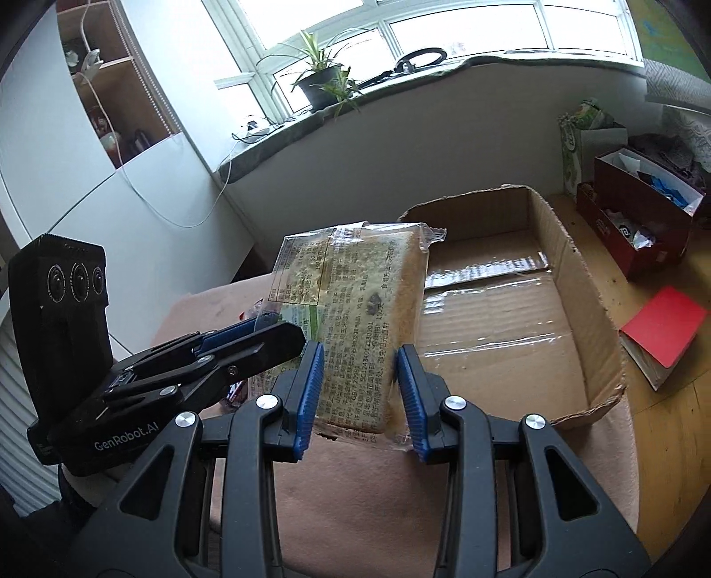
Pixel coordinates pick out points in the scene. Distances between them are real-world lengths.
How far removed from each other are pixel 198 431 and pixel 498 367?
21.8 centimetres

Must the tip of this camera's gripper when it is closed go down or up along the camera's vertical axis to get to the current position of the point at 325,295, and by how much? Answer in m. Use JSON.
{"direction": "up", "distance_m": 0.029}

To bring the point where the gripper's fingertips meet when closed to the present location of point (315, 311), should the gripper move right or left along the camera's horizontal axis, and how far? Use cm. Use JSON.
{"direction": "left", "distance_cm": 2.2}

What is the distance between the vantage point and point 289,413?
0.078 metres

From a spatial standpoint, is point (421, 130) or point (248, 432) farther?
point (421, 130)

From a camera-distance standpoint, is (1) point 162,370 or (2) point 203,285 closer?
(1) point 162,370

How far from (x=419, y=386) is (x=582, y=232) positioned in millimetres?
746

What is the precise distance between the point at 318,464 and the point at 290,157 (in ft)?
2.559

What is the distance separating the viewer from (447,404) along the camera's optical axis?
7.8 cm

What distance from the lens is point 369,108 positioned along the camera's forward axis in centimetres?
62.3

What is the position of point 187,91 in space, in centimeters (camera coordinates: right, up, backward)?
(-62.7, 70.0, -68.3)

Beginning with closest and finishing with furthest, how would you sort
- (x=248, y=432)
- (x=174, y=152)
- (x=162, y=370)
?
(x=248, y=432)
(x=162, y=370)
(x=174, y=152)

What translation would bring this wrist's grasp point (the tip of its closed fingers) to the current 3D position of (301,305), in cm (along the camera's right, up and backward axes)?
(-3.1, 2.3, -1.7)

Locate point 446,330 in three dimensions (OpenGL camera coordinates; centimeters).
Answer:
(8.7, -4.8, -25.4)

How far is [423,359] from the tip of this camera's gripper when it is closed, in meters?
0.133

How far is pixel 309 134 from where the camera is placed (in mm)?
691

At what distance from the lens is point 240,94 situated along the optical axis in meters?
1.084

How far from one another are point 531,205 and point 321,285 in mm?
272

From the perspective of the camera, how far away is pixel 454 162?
27.35 inches

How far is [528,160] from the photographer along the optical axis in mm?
637

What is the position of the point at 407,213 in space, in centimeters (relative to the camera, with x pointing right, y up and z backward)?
(6.1, 8.2, -32.3)

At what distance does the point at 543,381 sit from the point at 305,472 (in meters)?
0.219

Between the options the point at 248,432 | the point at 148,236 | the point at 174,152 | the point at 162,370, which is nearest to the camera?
the point at 248,432

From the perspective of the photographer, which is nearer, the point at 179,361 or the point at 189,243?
the point at 179,361

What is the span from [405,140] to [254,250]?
69.7cm

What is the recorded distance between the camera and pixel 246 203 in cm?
88.2

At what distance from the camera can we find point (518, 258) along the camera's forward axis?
0.891ft
